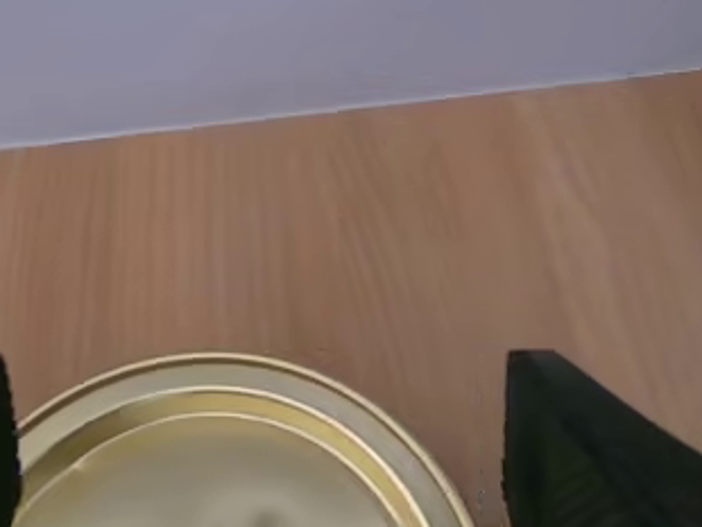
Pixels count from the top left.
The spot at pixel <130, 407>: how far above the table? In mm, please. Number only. 72
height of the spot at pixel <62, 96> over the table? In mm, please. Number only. 33
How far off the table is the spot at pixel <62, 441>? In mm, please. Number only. 72
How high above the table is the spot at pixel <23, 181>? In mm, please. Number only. 0
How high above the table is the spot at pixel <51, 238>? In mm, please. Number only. 0
